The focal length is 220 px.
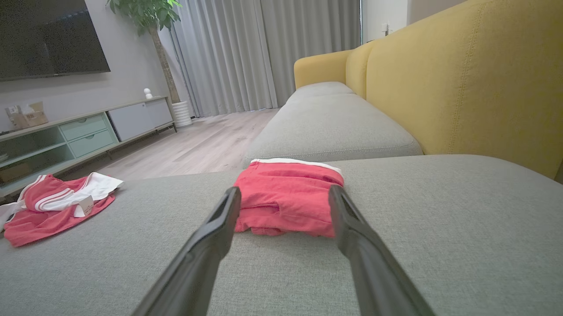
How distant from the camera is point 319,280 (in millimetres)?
208

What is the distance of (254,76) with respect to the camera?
359.2cm

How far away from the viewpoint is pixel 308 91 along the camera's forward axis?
2007mm

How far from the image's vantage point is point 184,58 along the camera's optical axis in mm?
3659

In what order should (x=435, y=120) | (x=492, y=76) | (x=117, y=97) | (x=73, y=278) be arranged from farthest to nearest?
(x=117, y=97) > (x=435, y=120) > (x=492, y=76) > (x=73, y=278)

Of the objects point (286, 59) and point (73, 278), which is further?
point (286, 59)

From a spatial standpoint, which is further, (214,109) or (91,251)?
(214,109)

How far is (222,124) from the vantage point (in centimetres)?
306.4

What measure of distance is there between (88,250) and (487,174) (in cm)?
61.7

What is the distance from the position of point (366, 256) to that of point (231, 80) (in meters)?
4.078

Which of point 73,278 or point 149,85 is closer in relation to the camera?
point 73,278

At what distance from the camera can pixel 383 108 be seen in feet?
3.491

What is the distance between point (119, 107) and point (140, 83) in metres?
0.949

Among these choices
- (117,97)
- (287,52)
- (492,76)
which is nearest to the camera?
(492,76)

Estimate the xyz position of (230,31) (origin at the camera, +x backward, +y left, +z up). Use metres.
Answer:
(-3.368, 0.811, 2.281)

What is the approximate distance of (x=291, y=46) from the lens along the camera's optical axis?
3.348 meters

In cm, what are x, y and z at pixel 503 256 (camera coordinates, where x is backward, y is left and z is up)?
(-20.1, -21.6, -7.9)

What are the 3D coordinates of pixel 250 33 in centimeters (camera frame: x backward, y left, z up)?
(-333.5, 49.4, 222.7)

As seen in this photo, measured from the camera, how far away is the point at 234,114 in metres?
3.723

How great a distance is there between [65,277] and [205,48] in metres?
4.092

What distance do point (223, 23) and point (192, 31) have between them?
0.552 m

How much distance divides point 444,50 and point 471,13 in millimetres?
85

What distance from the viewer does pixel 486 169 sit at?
1.167ft
